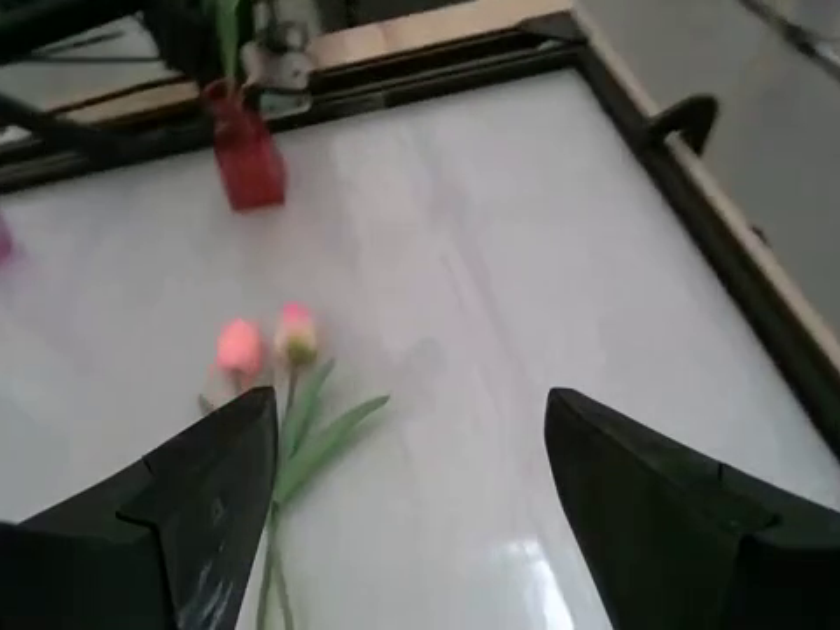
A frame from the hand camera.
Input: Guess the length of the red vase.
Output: 11 cm.
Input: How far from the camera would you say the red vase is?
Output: 51 cm.
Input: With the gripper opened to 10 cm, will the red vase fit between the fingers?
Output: Yes.
